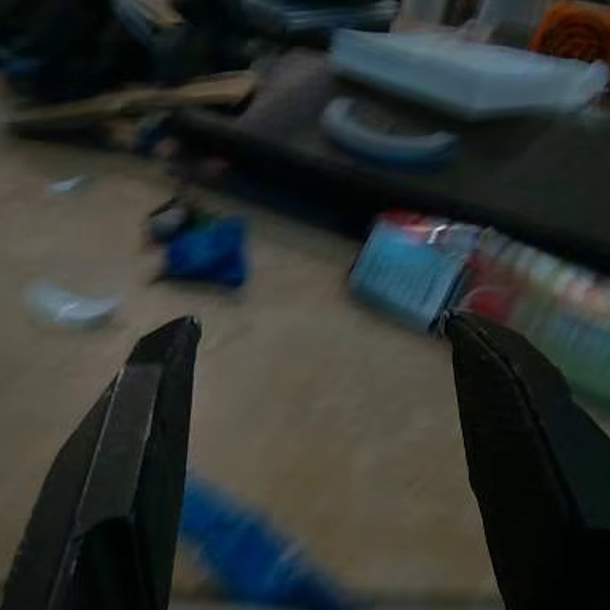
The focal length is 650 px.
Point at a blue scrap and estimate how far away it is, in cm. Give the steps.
Position in the image: (240, 544)
Edge pixels: (224, 594), (279, 530)
Size in pixels = √((279 − 224)² + (594 − 530)²) = 84 px
Actual size ≈ 2.5 cm
Depth = focal length × actual size / size in pixels = 650 × 2.5 / 84 = 19.3 cm
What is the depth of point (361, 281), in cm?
31.8
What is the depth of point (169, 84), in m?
0.419
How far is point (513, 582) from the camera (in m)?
0.080
